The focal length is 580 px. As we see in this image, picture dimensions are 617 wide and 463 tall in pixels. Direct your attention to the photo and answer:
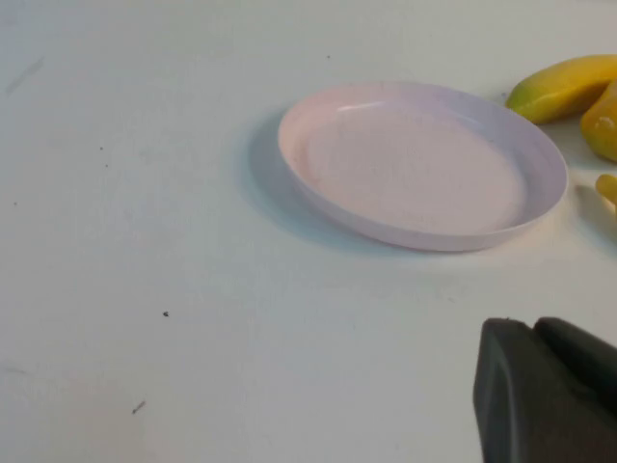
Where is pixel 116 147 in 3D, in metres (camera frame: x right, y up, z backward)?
(-0.123, 0.060, -0.383)

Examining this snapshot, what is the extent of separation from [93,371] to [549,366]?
0.210 metres

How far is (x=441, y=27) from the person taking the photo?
595mm

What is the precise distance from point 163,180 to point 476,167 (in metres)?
0.207

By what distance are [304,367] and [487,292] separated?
11.0 cm

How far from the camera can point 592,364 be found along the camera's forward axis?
91mm

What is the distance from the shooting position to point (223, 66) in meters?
0.485

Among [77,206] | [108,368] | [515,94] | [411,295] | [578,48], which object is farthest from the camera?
[578,48]

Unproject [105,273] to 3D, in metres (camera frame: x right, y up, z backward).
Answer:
(-0.101, -0.017, -0.297)

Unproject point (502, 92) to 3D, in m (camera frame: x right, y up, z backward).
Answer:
(0.166, 0.124, -0.492)

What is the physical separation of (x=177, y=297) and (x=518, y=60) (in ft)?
1.369

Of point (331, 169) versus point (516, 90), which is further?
point (516, 90)

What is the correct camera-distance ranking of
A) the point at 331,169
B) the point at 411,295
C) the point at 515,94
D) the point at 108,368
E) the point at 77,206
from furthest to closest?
1. the point at 515,94
2. the point at 331,169
3. the point at 77,206
4. the point at 411,295
5. the point at 108,368

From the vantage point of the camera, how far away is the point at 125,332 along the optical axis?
270 mm

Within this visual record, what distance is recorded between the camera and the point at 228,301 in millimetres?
289

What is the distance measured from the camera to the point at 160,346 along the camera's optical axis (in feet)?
0.869

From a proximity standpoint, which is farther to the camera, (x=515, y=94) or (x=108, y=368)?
(x=515, y=94)

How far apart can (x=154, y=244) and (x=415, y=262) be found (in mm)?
142

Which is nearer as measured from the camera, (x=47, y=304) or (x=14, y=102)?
(x=47, y=304)

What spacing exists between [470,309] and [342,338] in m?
0.070

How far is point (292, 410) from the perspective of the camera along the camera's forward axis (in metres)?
0.245

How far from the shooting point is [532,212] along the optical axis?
0.354 meters

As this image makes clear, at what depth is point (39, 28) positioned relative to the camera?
0.506 meters
